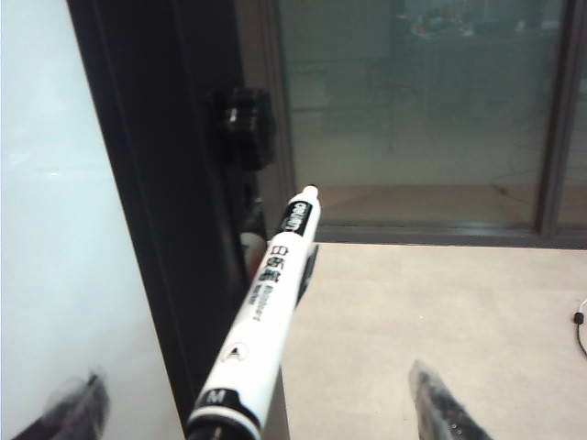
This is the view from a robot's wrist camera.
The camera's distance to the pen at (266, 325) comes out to 0.11 m.
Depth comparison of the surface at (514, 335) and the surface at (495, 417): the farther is the surface at (514, 335).
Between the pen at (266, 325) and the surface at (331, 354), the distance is 1.24 m.
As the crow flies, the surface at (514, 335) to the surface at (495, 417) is 0.37 m.
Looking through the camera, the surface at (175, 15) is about 0.10 m away.
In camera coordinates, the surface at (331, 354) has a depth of 1.28 m.
